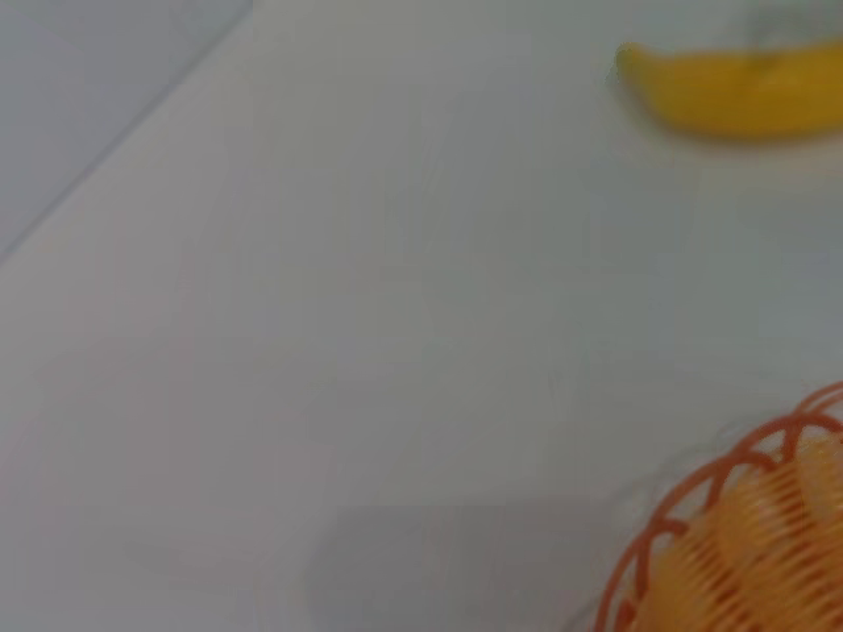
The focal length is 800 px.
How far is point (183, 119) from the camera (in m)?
0.451
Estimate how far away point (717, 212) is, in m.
0.353
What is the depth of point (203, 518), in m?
0.285
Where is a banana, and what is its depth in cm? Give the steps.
Pixel: (738, 91)
Edge pixels: (729, 53), (731, 140)
Apparent size = √((731 - 729)² + (140 - 53)²) = 87 px
True size ≈ 4.1 cm
Depth = focal length × true size / apparent size = 800 × 4.1 / 87 = 37.7 cm
